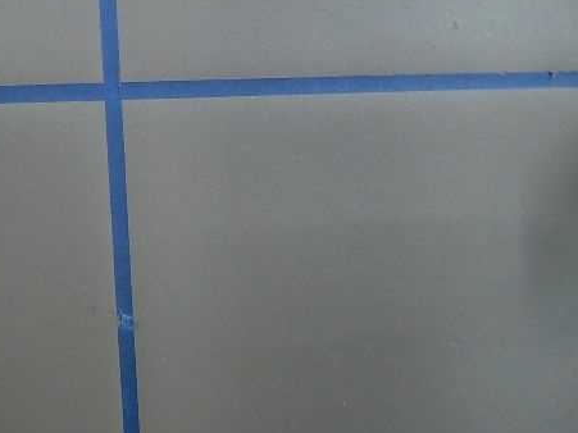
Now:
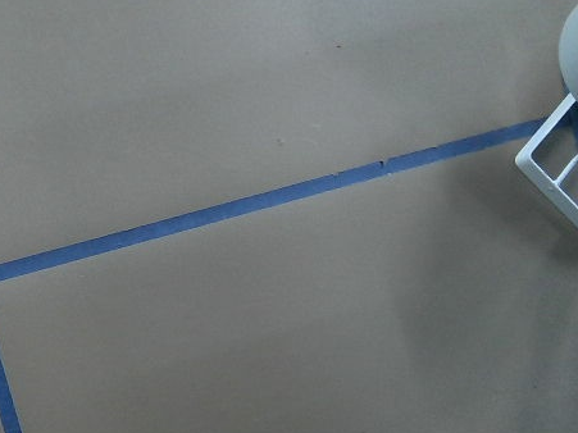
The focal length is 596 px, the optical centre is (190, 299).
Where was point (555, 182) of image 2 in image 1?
out of view
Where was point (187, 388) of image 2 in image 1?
[300, 253]
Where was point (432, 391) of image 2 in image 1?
[534, 316]
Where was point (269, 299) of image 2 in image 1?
[402, 184]
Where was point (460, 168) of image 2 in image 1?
out of view
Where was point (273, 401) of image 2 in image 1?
[379, 287]
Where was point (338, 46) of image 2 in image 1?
out of view
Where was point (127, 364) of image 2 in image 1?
[247, 215]
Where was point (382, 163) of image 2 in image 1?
[551, 74]
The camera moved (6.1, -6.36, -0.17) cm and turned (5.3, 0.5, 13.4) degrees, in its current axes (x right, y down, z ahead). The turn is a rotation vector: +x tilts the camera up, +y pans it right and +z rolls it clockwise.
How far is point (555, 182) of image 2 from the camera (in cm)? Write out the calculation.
In image 1: out of view, so can't triangulate
Estimated depth ≈ 37.6 cm
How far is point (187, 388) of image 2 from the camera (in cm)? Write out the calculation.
In image 1: (300, 253)
Lens distortion: small
With the camera's turn undone = (300, 253) rotated by (-5.3, -0.5, -13.4) degrees = (287, 284)
Shift in y = 284 - 388 = -104 px
Pixels from centre = 284 - 299 = -15 px
Depth = (focal length * move down - pixels from centre * move ahead) / shift = (596 * (-6.36) - (-15) * (-0.17)) / (-104) = (-3790.56 - 2.55) / (-104) = -3793.11 / (-104) = 36.5 cm
